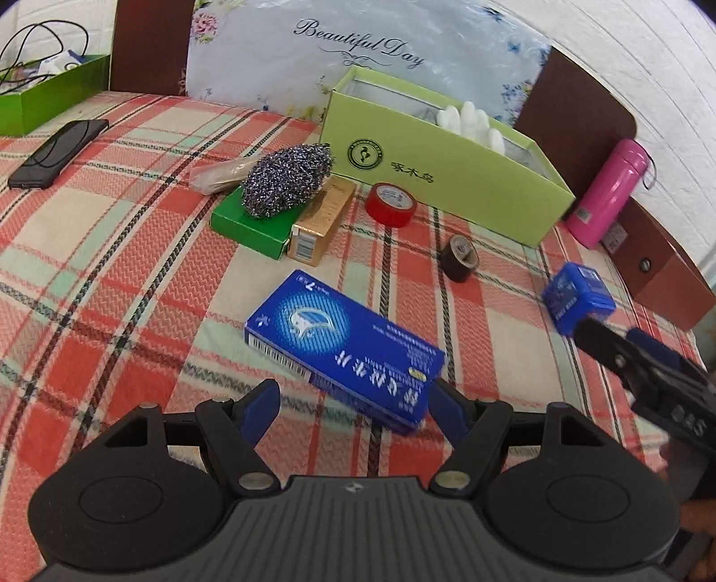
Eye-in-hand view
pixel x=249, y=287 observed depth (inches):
8.5
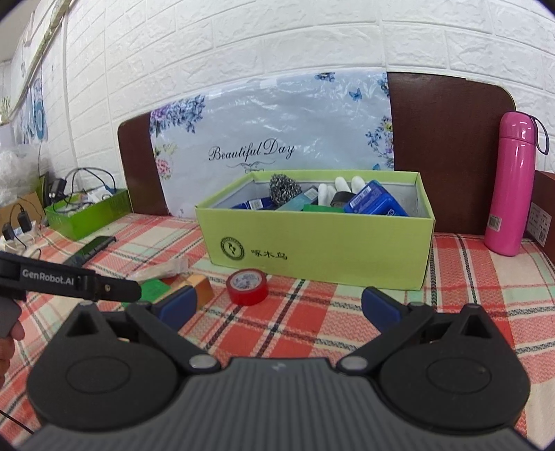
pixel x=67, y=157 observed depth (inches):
30.7
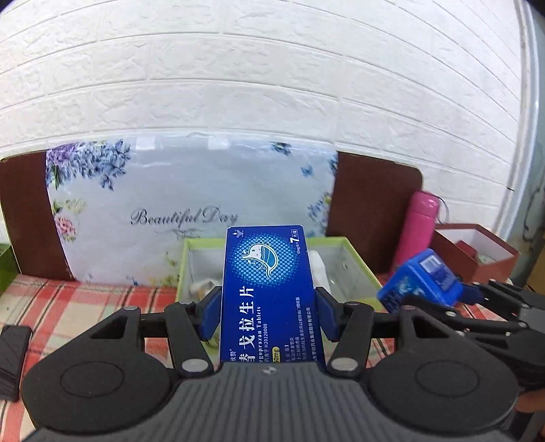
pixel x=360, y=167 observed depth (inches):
16.0
